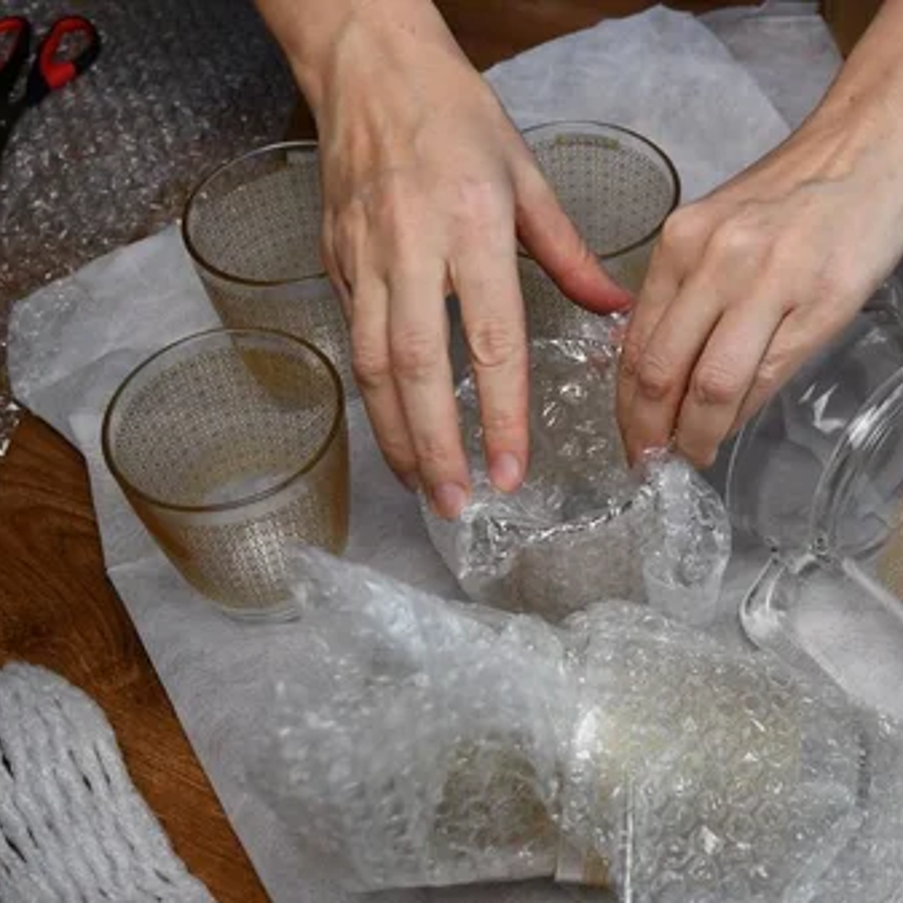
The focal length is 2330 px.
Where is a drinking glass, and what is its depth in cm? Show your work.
Position in the image: (234, 462)
Edge pixels: (210, 333), (263, 617)
Size in the image = sqrt((263 - 210)**2 + (617 - 333)**2) = 289 px
Physical size ~ 10.7 cm
Distance from the camera = focal length * physical size / size in the image = 2330 * 10.7 / 289 = 86.3 cm
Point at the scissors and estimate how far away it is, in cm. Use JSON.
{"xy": [12, 105], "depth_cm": 106.7}
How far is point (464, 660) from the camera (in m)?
0.738
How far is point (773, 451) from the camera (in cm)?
87.9
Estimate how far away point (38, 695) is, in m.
0.852
